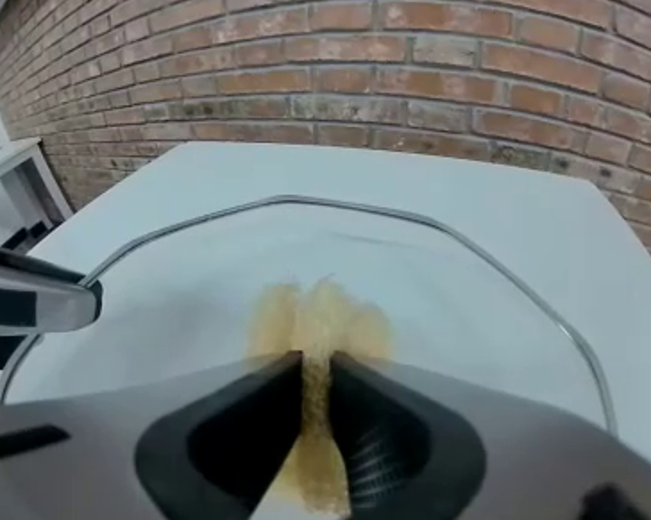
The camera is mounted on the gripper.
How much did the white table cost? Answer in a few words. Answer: I can't tell from a photo.
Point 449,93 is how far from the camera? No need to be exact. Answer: 41 centimetres
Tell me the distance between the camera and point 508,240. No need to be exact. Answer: 26 centimetres
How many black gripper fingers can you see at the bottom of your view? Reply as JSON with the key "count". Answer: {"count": 2}
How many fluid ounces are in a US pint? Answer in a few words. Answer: 16 fluid ounces
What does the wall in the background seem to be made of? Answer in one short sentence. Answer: The wall seems to be made of bricks.
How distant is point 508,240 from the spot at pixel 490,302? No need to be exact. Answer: 9 centimetres
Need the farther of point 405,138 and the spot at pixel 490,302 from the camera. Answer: point 405,138
